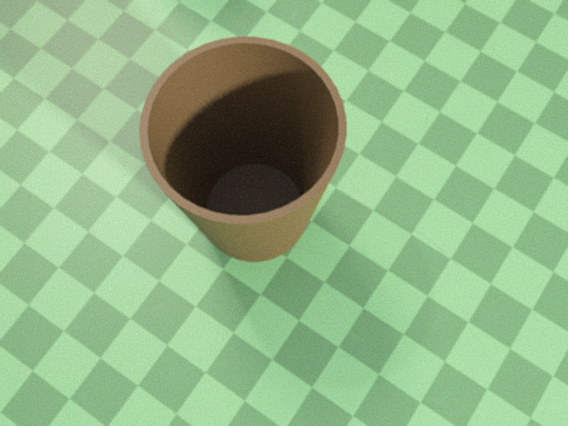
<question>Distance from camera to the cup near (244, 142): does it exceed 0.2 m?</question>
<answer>Yes</answer>
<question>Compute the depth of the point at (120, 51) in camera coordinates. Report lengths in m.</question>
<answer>~0.357 m</answer>
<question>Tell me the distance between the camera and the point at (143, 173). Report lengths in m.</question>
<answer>~0.334 m</answer>
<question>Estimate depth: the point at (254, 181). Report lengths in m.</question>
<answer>~0.328 m</answer>
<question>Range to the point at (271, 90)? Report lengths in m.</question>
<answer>~0.274 m</answer>
